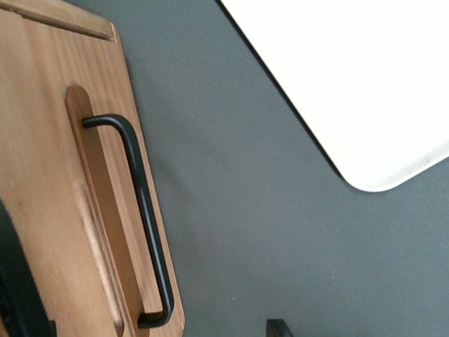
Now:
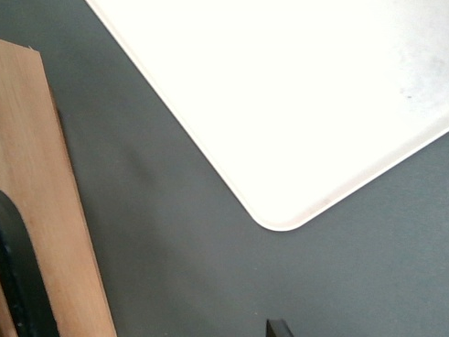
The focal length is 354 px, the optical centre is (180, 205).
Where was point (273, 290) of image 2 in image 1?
[355, 254]
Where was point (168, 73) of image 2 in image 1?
[259, 13]
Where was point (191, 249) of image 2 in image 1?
[269, 211]
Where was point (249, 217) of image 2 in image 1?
[336, 177]
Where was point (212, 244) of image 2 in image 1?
[292, 206]
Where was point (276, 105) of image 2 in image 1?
[382, 51]
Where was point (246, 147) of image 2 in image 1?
[342, 100]
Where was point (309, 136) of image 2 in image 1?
[416, 87]
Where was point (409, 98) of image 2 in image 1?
out of view
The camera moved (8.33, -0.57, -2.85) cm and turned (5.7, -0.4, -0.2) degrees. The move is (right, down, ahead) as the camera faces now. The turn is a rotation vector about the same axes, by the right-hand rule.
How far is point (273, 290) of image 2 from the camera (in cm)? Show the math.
Same point in image 1: (355, 254)
Lens distortion: small
With the camera's turn undone = (355, 254) rotated by (-5.7, 0.4, 0.2) degrees = (361, 291)
Disparity in x = 361 - 273 = 88 px
Pixels from centre = 361 - 180 = 181 px
Depth = (focal length × move right - pixels from centre × move ahead) / disparity = (354 × 8.33 - 181 × (-2.85)) / 88 = (2948.82 - (-515.85)) / 88 = 3464.67 / 88 = 39.4 cm
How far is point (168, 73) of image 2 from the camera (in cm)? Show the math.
Same point in image 1: (259, 13)
Lens distortion: small
With the camera's turn undone = (259, 13) rotated by (-5.7, 0.4, 0.2) degrees = (258, 56)
Disparity in x = 258 - 168 = 90 px
Pixels from centre = 258 - 180 = 78 px
Depth = (focal length × move right - pixels from centre × move ahead) / disparity = (354 × 8.33 - 78 × (-2.85)) / 90 = (2948.82 - (-222.3)) / 90 = 3171.12 / 90 = 35.2 cm
